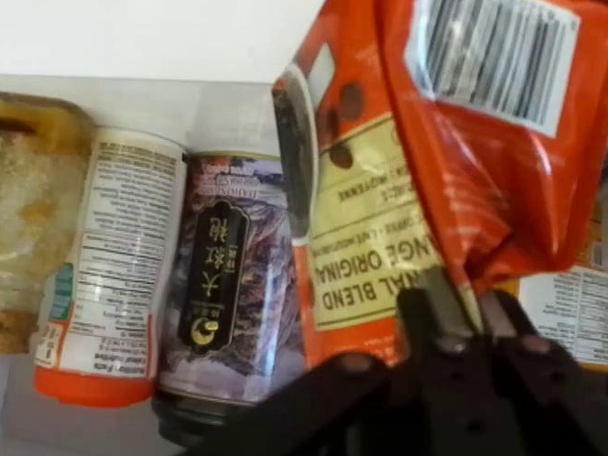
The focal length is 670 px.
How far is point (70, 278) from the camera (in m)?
0.342
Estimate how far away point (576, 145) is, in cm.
15.4
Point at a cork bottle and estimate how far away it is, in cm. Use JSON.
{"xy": [38, 141], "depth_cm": 31.3}
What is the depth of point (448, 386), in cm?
11.0
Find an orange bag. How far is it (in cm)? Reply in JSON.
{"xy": [449, 88], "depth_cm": 15.0}
